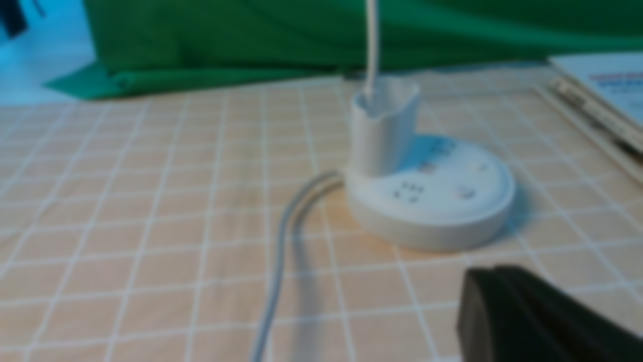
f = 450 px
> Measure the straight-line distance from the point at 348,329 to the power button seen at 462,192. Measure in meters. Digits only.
0.135
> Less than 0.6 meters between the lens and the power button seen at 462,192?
Yes
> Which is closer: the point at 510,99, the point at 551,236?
point at 551,236
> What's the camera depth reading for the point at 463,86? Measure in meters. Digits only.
0.570
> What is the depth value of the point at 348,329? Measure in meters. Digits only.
0.284
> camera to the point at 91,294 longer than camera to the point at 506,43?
No
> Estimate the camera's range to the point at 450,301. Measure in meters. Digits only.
0.300
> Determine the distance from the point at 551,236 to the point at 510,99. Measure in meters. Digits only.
0.243
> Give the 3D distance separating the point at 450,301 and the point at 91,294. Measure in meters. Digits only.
0.242
